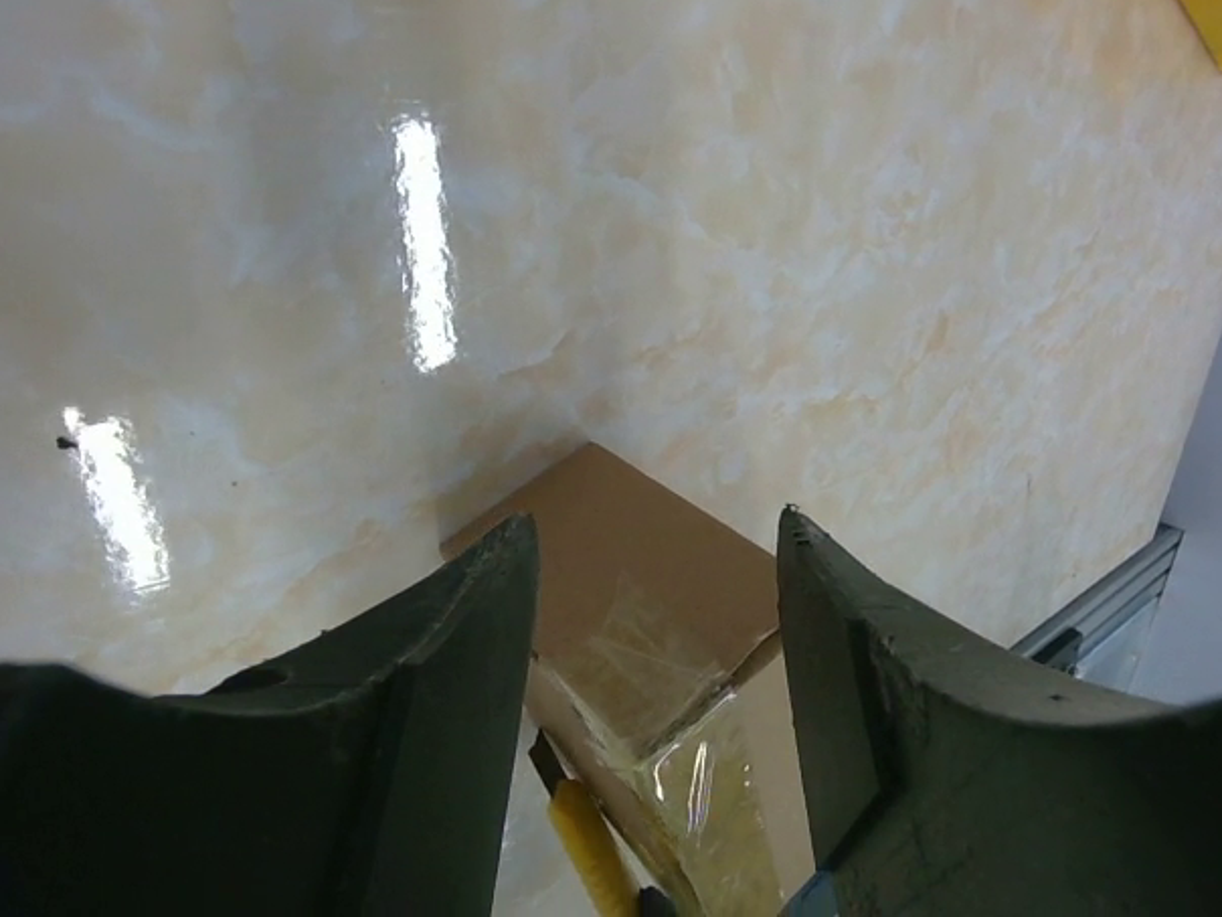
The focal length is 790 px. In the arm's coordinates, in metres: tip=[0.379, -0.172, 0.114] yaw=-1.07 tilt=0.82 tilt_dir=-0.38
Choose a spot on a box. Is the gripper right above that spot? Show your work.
Box: pixel (660, 679)
Spot straight below the gripper: (434, 400)
Gap right in the picture ≈ 0.012 m
Gap up in the picture ≈ -0.049 m
Picture right, in the arm's axes = (cos(yaw), sin(yaw)) = (cos(-1.07), sin(-1.07)) = (0.480, -0.877)
Picture up, in the arm's axes = (-sin(yaw), cos(yaw)) = (0.877, 0.480)
Move = gap right * picture right + gap up * picture up = 0.012 * (0.480, -0.877) + (-0.049) * (0.877, 0.480) = (-0.037, -0.034) m
New position = tip + move = (0.379, -0.172) + (-0.037, -0.034) = (0.342, -0.206) m
Distance to move = sqrt((-0.037)^2 + (-0.034)^2) = 0.050 m
Lined up (within 0.02 m)? 0.050 >= 0.02, so no
